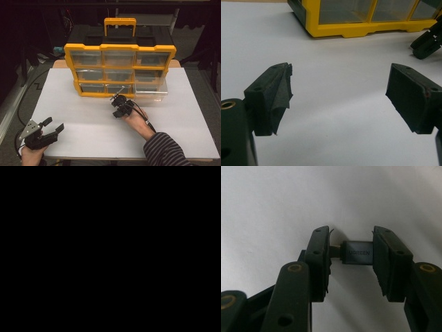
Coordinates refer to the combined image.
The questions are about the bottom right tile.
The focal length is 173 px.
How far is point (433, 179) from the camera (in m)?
0.115
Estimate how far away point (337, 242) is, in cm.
11.2
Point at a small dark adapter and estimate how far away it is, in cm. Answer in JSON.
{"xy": [359, 254], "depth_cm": 9.0}
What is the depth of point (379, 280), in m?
0.085
